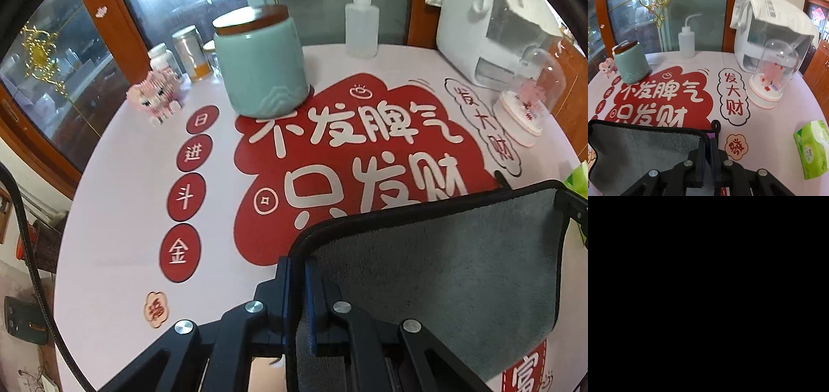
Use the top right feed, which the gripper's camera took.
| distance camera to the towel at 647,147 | 18.6 centimetres |
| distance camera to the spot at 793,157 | 18.5 centimetres |
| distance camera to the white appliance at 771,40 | 20.5 centimetres |
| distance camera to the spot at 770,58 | 21.7 centimetres |
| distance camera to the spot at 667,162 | 16.8 centimetres |
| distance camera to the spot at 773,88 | 25.8 centimetres |
